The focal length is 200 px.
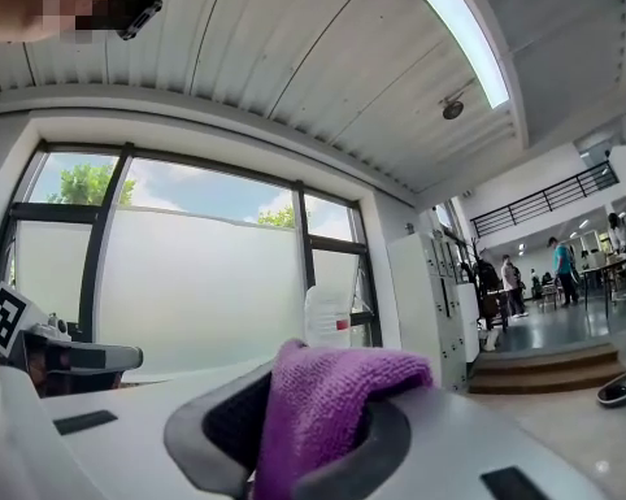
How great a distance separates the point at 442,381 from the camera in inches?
57.59

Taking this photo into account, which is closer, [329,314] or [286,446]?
[286,446]

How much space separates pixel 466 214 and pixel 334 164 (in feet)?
22.81

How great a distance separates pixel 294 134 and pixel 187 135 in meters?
0.98

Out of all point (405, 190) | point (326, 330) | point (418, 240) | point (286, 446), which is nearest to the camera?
point (286, 446)

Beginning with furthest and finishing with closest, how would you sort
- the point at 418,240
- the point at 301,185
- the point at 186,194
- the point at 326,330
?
the point at 301,185
the point at 418,240
the point at 186,194
the point at 326,330

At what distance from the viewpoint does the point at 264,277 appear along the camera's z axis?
1635 millimetres

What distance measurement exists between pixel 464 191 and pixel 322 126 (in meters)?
2.29

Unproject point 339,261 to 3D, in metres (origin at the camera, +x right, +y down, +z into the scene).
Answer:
(0.310, 0.135, 2.275)

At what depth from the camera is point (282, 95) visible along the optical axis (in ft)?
4.78

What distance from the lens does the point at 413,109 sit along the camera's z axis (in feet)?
5.47

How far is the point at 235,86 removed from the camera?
4.231 feet

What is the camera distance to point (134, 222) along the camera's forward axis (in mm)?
1116

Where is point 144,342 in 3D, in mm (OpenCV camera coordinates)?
(-1088, 592, 936)

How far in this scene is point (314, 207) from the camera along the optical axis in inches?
92.02

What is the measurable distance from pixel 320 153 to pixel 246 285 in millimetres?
1492

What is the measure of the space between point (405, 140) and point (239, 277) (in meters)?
2.33

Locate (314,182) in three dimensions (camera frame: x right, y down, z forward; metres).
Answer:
(0.028, -0.782, 2.229)

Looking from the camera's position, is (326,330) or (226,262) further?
(226,262)

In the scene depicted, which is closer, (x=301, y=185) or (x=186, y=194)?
(x=186, y=194)

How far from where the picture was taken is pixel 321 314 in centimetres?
110.1

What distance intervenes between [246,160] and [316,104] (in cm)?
83.2

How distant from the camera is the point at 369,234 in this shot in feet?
8.12
